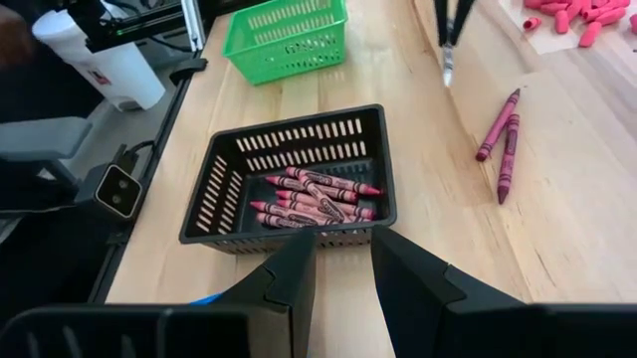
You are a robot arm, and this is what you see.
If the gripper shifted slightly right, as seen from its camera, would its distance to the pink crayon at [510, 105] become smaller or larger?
smaller
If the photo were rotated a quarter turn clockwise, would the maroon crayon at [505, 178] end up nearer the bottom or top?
bottom
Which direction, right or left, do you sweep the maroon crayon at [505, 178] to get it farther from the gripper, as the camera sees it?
right
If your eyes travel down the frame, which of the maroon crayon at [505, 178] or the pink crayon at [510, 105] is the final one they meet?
the maroon crayon
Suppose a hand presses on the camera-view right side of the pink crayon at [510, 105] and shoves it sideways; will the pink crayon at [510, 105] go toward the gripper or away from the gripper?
toward the gripper
